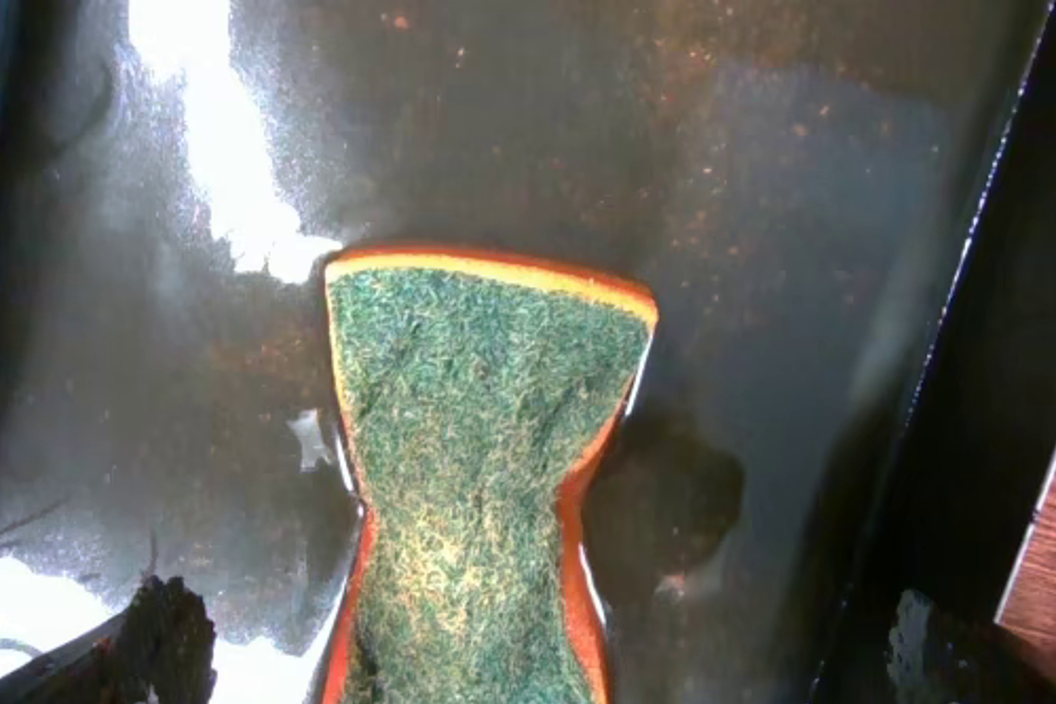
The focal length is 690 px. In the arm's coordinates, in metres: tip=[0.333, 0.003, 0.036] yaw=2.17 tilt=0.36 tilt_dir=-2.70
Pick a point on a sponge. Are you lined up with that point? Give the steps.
Sponge: pixel (491, 341)
Spot straight below the gripper: (537, 562)
Gap right in the image ≈ -0.008 m
Gap up in the image ≈ 0.038 m
Image right, in the arm's axes = (cos(yaw), sin(yaw)) = (cos(2.17), sin(2.17)) = (-0.564, 0.826)
Image up, in the arm's axes = (-sin(yaw), cos(yaw)) = (-0.826, -0.564)
Move = gap right · image right + gap up · image up = -0.008 · (-0.564, 0.826) + 0.038 · (-0.826, -0.564) = (-0.027, -0.028) m
New position = tip + move = (0.333, 0.003) + (-0.027, -0.028) = (0.306, -0.025) m
Distance to move = √((-0.027)² + (-0.028)²) = 0.039 m
Lined up (within 0.02 m)? 0.039 ≥ 0.02, so no
